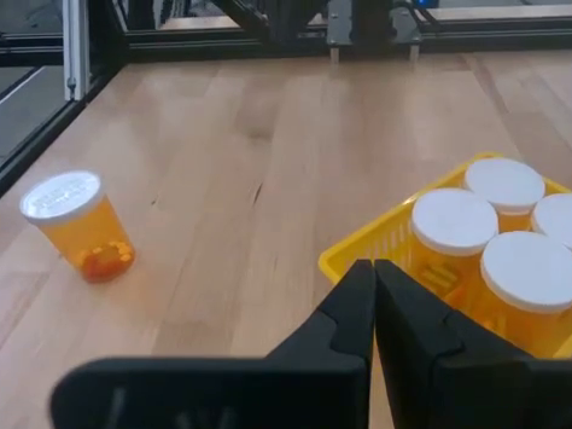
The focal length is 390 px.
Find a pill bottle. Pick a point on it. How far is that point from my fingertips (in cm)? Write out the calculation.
Where the fingertips would meet: pixel (375, 283), depth ~ 10.9 cm
Pill bottle: pixel (66, 207), depth ~ 23.3 cm
Forward = object depth - fingertip depth = 23.3 - 10.9 = 12.4 cm
Right of the fingertips ~ -17.3 cm
Down from the fingertips ~ -2.4 cm
Total distance = sqrt(forward**2 + right**2 + down**2) = sqrt(12.4**2 + (-17.3)**2 + (-2.4)**2) = 21.4 cm
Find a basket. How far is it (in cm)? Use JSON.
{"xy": [380, 241], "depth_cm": 23.2}
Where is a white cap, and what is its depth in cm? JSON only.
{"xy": [533, 276], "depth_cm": 18.3}
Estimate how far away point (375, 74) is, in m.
0.50
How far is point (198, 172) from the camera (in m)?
0.36
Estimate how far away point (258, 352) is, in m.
0.23
